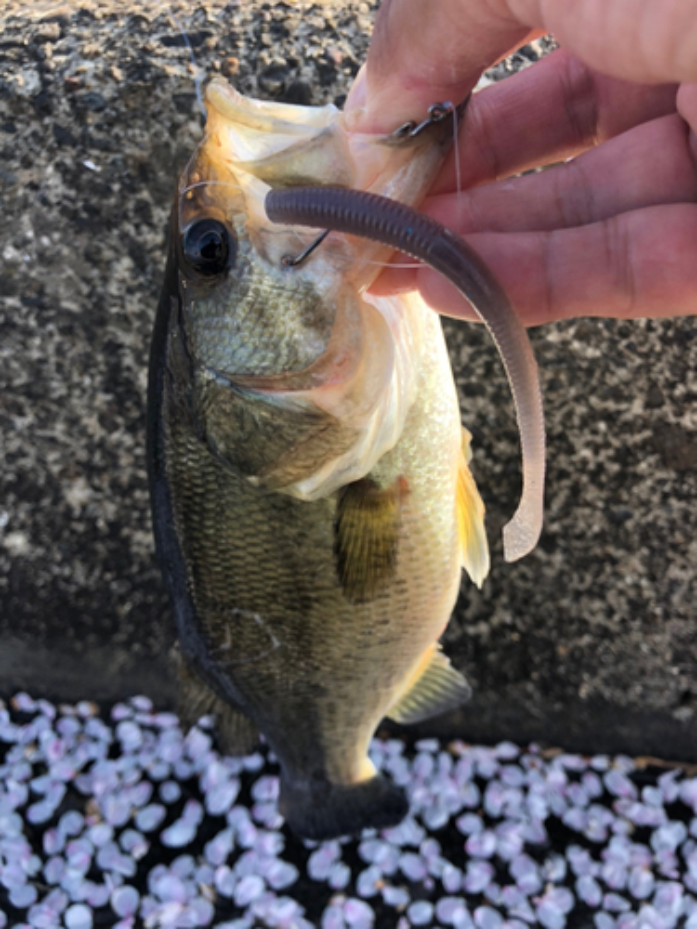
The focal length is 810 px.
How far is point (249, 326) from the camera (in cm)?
20.4
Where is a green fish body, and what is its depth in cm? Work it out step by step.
Pixel: (305, 465)
Endpoints: (277, 108), (339, 833)
Size in the image = √((339 - 277)² + (833 - 108)²) = 728 px
Real size ≈ 21.0 cm
Depth = focal length × real size / size in the image = 810 × 21.0 / 728 = 23.4 cm
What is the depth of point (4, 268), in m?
0.326
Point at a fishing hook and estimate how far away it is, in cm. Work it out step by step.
Pixel: (396, 134)
Endpoints: (289, 266), (467, 97)
Size in the image = √((467 - 289)² + (266 - 97)²) = 245 px
Real size ≈ 5.8 cm
Depth = focal length × real size / size in the image = 810 × 5.8 / 245 = 19.2 cm
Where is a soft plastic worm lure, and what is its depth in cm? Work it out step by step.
Pixel: (471, 287)
Endpoints: (355, 190), (541, 528)
Size in the image = √((541 - 355)² + (528 - 190)²) = 386 px
Real size ≈ 7.9 cm
Depth = focal length × real size / size in the image = 810 × 7.9 / 386 = 16.6 cm
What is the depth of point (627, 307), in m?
0.223
